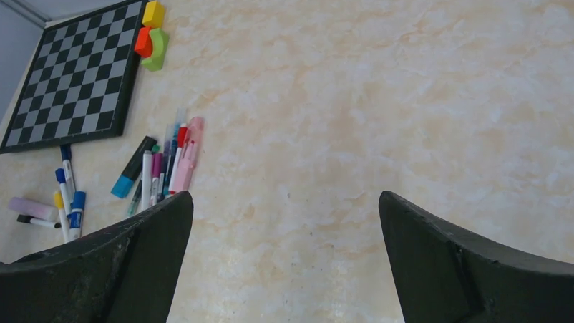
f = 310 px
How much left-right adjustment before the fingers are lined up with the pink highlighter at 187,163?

Left 15.2 cm

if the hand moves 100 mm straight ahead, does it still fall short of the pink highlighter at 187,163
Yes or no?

Yes

